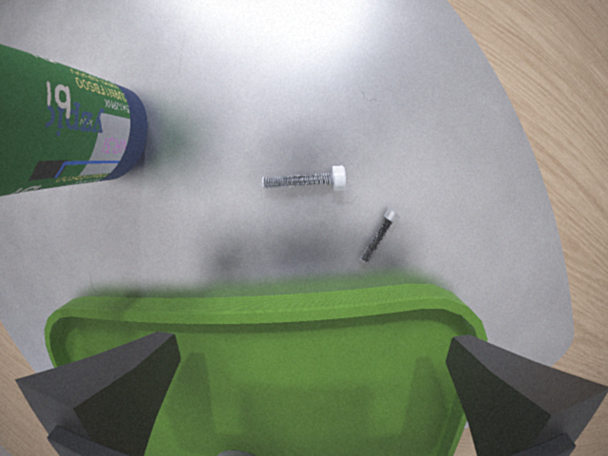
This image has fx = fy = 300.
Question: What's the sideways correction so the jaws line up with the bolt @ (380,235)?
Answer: 2.7 centimetres right

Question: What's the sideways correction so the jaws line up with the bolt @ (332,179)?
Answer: 0.7 centimetres right

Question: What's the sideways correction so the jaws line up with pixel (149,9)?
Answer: 7.9 centimetres left

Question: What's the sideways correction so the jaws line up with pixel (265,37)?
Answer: 2.1 centimetres left

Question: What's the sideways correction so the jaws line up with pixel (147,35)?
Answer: 7.8 centimetres left

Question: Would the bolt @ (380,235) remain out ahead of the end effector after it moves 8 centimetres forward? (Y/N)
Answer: N

